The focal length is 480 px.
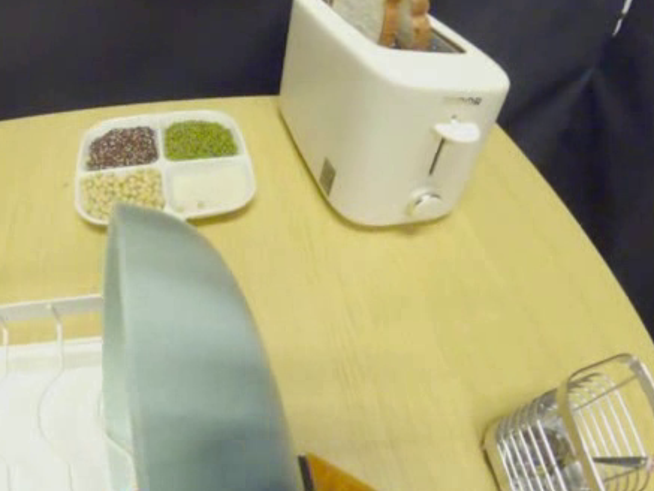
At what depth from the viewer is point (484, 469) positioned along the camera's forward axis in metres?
0.295

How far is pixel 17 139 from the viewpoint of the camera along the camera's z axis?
46.0cm

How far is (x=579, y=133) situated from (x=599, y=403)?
67.2cm

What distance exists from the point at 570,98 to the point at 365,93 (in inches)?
26.74

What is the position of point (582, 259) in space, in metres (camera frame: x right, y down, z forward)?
(0.289, 0.014, 0.485)

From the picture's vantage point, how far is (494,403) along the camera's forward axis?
13.27 inches

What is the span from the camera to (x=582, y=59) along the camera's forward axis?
2.422ft

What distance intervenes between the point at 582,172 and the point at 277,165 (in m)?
0.655

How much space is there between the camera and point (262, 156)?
501 mm

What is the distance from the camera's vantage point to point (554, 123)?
2.819 feet

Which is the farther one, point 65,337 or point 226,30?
point 226,30

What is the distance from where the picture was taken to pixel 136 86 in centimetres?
56.3

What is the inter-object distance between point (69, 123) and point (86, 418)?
0.407 m

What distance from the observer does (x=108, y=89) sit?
54.8cm

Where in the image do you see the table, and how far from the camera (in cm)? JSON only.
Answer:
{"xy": [395, 321], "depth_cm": 37.7}

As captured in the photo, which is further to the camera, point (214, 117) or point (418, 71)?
point (214, 117)

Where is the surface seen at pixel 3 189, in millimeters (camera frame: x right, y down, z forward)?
(-319, -70, 400)

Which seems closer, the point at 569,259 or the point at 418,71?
the point at 418,71
